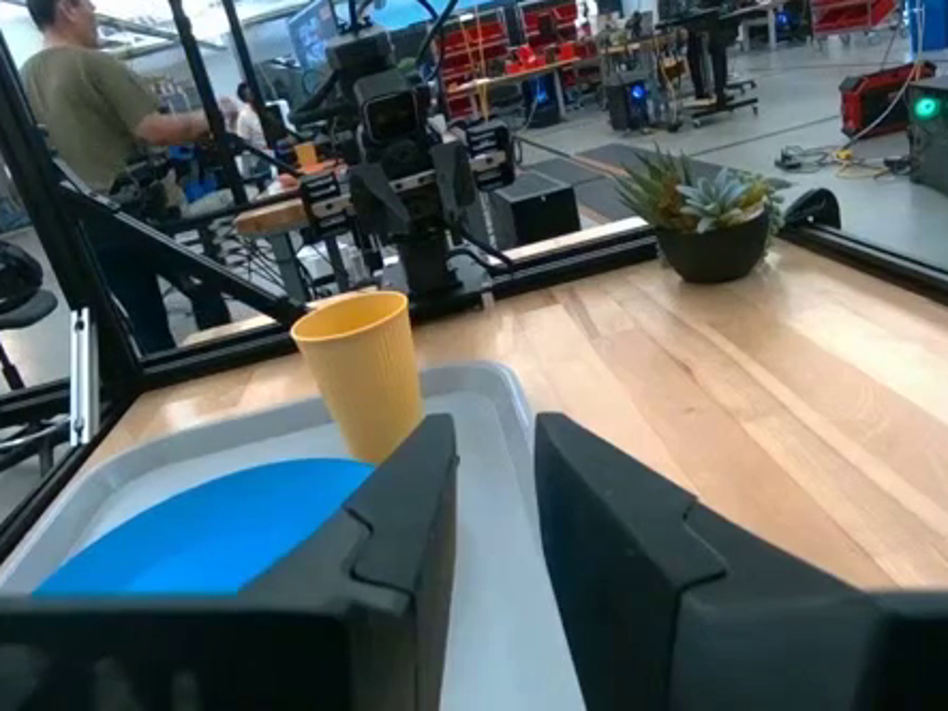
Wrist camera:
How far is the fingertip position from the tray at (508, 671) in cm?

approximately 25.6 centimeters

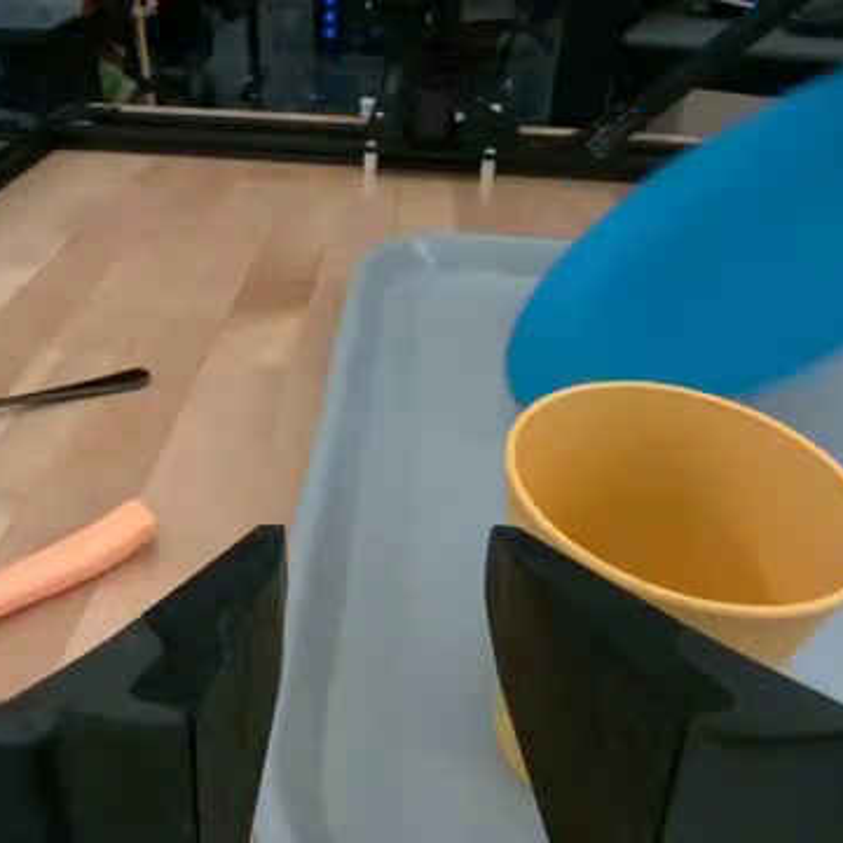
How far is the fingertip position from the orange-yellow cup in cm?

approximately 13.5 centimeters

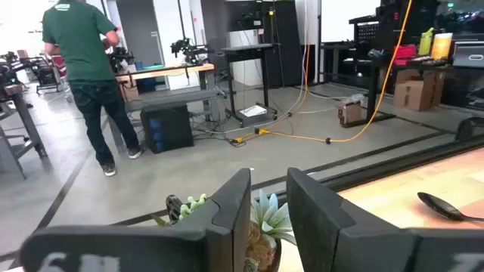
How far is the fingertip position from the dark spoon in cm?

approximately 32.7 centimeters

